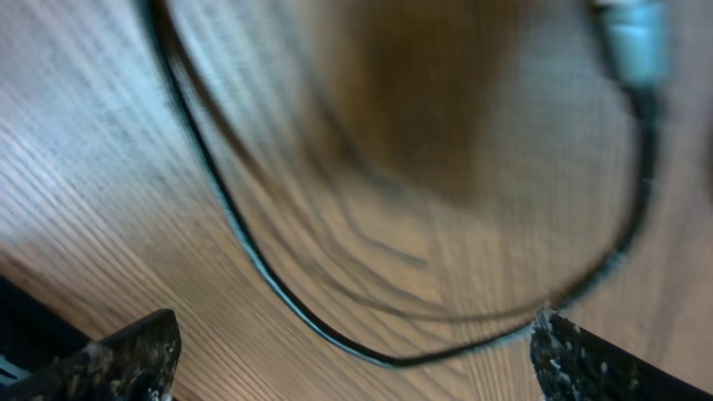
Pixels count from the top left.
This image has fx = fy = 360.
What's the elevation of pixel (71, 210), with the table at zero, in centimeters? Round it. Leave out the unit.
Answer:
0
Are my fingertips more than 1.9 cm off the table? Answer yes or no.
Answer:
Yes
